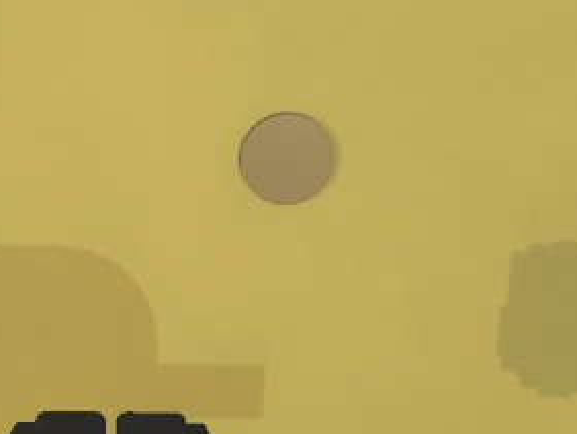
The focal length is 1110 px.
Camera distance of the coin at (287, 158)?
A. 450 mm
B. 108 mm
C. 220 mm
C
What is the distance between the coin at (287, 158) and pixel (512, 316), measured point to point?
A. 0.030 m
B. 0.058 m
B
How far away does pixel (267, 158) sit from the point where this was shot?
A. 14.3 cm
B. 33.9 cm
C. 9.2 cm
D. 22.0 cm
D
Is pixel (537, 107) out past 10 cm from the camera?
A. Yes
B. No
A
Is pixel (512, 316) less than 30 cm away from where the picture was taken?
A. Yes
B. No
A
